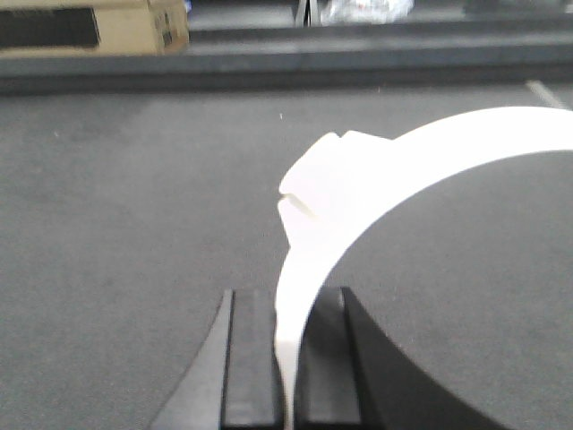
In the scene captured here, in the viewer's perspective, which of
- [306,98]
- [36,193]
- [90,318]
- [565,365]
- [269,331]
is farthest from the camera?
[306,98]

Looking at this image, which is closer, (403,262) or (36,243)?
(403,262)

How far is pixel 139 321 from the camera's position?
1.520 ft

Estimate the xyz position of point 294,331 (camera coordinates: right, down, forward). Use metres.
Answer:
(0.002, 0.027, 0.090)

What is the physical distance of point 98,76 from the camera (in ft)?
2.978

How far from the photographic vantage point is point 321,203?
10.3cm

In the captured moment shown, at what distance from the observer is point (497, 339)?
42.2 cm

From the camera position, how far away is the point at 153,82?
91.3 centimetres

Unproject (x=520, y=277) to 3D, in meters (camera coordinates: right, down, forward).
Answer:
(0.252, 0.083, 0.479)

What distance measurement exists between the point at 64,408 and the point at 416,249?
0.392 meters

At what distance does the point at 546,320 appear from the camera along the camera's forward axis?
0.435 meters

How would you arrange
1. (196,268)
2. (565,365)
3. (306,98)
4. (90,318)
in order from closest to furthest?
(565,365) → (90,318) → (196,268) → (306,98)

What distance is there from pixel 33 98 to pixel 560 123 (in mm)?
1045

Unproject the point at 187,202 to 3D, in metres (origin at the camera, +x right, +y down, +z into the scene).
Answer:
(-0.138, 0.002, 0.625)

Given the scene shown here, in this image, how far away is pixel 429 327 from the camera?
436mm

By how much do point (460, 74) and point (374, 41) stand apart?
0.259 meters

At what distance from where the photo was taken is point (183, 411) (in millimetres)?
74

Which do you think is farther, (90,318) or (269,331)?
(90,318)

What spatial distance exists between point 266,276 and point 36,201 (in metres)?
0.378

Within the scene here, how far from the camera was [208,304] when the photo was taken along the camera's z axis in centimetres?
47.5

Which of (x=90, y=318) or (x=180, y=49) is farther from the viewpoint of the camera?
(x=180, y=49)

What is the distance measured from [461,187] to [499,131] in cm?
54.5

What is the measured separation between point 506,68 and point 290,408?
3.013 ft
